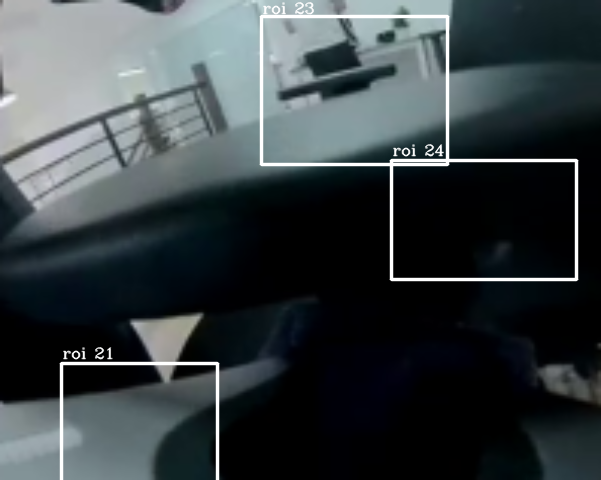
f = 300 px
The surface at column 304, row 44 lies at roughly 2.12 m from the camera.
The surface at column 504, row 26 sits 0.28 m from the camera.
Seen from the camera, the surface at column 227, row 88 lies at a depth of 3.60 m.
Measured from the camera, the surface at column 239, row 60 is 3.31 m away.
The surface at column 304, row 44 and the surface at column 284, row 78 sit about 1.14 m from each other.
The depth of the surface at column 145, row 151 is 3.33 m.
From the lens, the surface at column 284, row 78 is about 3.20 m away.
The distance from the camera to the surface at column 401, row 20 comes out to 1.96 m.
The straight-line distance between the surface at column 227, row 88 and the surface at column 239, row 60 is 0.41 m.
